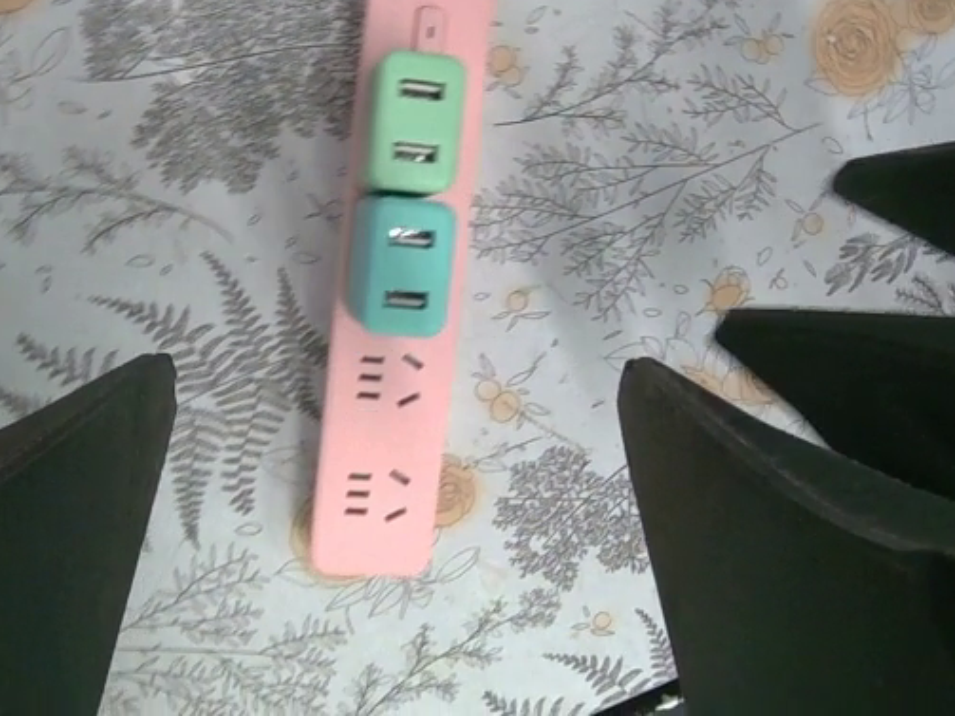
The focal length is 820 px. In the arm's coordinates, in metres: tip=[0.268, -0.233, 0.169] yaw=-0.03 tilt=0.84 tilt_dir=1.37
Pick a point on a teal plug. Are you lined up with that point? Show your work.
Teal plug: pixel (399, 268)
Spot straight below the gripper: (331, 304)
Offset right in the image ≈ 0.016 m
Offset up in the image ≈ 0.014 m
Image right, in the arm's axes = (cos(yaw), sin(yaw)) = (cos(-0.03), sin(-0.03)) = (1.000, -0.030)
Image up, in the arm's axes = (-sin(yaw), cos(yaw)) = (0.030, 1.000)
Move = offset right × image right + offset up × image up = 0.016 × (1.000, -0.030) + 0.014 × (0.030, 1.000) = (0.016, 0.014) m
New position = tip + move = (0.268, -0.233) + (0.016, 0.014) = (0.284, -0.219) m
Distance to move = √(0.016² + 0.014²) = 0.021 m
Lined up (within 0.02 m)? 0.021 ≥ 0.02, so no
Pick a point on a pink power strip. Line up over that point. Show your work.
Pink power strip: pixel (395, 432)
Spot straight below the gripper: (331, 304)
Offset right in the image ≈ 0.022 m
Offset up in the image ≈ -0.045 m
Image right, in the arm's axes = (cos(yaw), sin(yaw)) = (cos(-0.03), sin(-0.03)) = (1.000, -0.030)
Image up, in the arm's axes = (-sin(yaw), cos(yaw)) = (0.030, 1.000)
Move = offset right × image right + offset up × image up = 0.022 × (1.000, -0.030) + (-0.045) × (0.030, 1.000) = (0.021, -0.046) m
New position = tip + move = (0.268, -0.233) + (0.021, -0.046) = (0.289, -0.279) m
Distance to move = √(0.021² + (-0.046)²) = 0.051 m
Lined up to begin with (within 0.02 m)? 0.051 ≥ 0.02, so no
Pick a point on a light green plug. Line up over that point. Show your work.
Light green plug: pixel (422, 124)
Spot straight below the gripper: (331, 304)
Offset right in the image ≈ 0.022 m
Offset up in the image ≈ 0.056 m
Image right, in the arm's axes = (cos(yaw), sin(yaw)) = (cos(-0.03), sin(-0.03)) = (1.000, -0.030)
Image up, in the arm's axes = (-sin(yaw), cos(yaw)) = (0.030, 1.000)
Move = offset right × image right + offset up × image up = 0.022 × (1.000, -0.030) + 0.056 × (0.030, 1.000) = (0.024, 0.055) m
New position = tip + move = (0.268, -0.233) + (0.024, 0.055) = (0.292, -0.178) m
Distance to move = √(0.024² + 0.055²) = 0.060 m
Lined up to begin with (within 0.02 m)? 0.060 ≥ 0.02, so no
